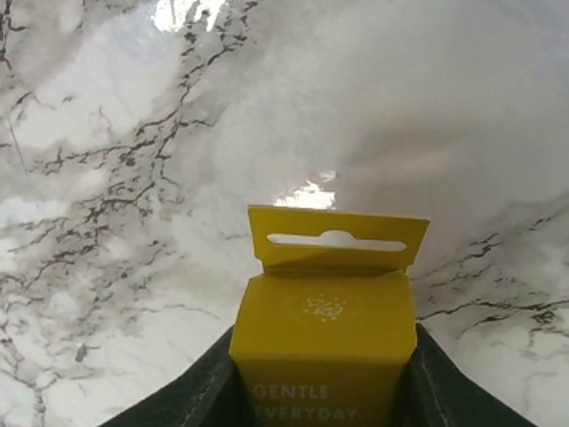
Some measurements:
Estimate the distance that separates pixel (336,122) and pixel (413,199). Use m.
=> 0.027 metres
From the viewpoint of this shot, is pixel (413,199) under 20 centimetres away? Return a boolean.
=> true
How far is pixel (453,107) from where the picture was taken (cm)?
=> 14.1 centimetres
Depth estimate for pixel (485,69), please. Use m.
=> 0.134 metres
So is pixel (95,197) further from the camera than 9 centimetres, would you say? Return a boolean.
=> true
